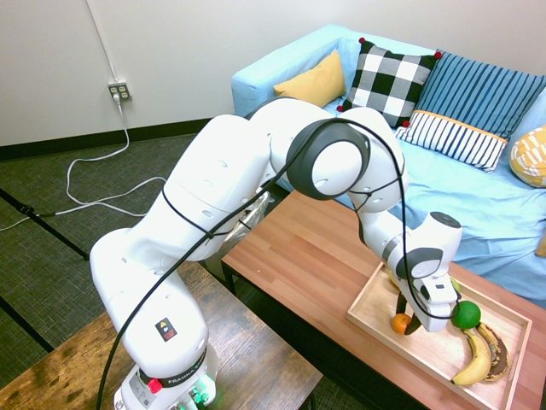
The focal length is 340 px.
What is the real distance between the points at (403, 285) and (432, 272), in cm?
18.3
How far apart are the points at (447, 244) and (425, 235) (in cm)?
5.7
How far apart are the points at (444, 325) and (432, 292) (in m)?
0.09
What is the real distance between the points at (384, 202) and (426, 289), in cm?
31.9
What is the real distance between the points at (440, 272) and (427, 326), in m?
0.12
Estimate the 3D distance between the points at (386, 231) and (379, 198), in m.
0.22
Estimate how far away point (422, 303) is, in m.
0.78
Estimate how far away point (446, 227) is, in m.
0.69
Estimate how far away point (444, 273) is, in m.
0.75
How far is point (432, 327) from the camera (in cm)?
74.5
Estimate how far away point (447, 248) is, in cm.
70.8
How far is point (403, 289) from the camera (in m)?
0.86
